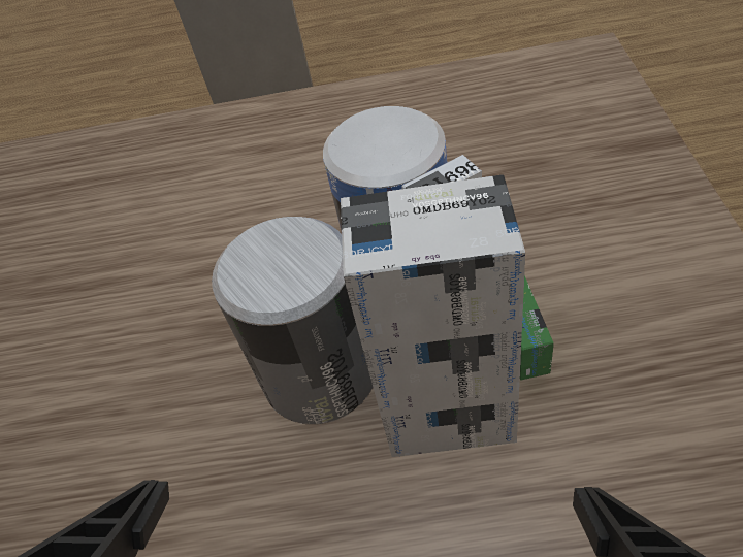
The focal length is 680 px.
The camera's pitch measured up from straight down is 41 deg.
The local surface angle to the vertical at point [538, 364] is 0 deg.
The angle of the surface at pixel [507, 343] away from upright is 0 deg.
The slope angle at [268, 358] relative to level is 90 deg.
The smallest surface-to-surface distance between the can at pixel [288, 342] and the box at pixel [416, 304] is 7 mm.
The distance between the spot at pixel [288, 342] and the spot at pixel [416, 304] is 86 mm.
